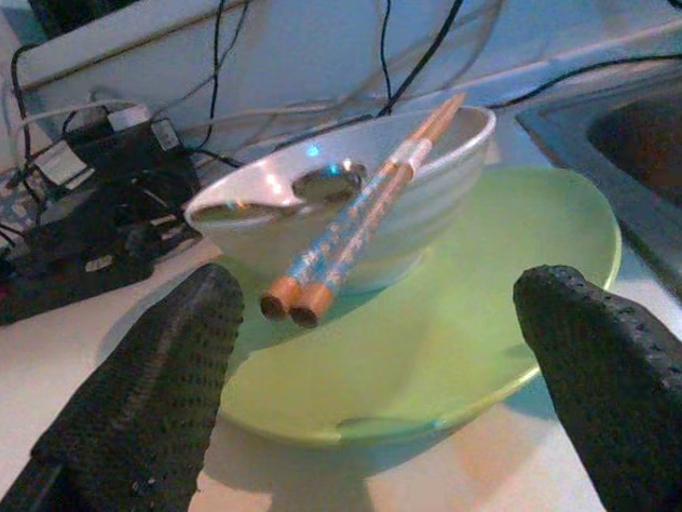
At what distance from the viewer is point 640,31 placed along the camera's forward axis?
1.485 feet

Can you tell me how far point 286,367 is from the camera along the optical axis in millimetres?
184

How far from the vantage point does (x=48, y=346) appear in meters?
0.32

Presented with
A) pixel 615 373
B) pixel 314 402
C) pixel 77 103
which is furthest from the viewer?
pixel 77 103

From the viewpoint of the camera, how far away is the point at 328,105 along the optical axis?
0.54 metres

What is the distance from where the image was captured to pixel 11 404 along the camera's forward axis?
0.26 m

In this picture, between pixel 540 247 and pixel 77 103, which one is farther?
pixel 77 103

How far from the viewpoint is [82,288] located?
0.37 metres

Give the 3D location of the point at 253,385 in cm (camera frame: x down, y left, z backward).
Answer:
(5.2, 3.6, -17.7)

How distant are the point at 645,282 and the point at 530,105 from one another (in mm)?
350

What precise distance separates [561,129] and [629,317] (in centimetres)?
37.1

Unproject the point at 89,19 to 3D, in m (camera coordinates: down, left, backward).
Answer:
(-0.318, 0.340, -0.584)

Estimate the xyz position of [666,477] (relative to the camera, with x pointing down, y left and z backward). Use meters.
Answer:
(0.029, -0.042, -0.056)

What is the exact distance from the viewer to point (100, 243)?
0.38 m

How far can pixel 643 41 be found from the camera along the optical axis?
45.4 cm

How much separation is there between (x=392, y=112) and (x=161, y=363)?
0.51 metres

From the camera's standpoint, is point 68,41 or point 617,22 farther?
point 68,41

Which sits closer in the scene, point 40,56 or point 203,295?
point 203,295

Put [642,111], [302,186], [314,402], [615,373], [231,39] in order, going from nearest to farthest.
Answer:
[615,373] → [314,402] → [302,186] → [642,111] → [231,39]

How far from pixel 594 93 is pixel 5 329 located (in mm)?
593

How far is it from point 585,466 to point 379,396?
86 mm

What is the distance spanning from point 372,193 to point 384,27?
41.2cm

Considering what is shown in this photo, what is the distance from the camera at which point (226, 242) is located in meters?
0.18
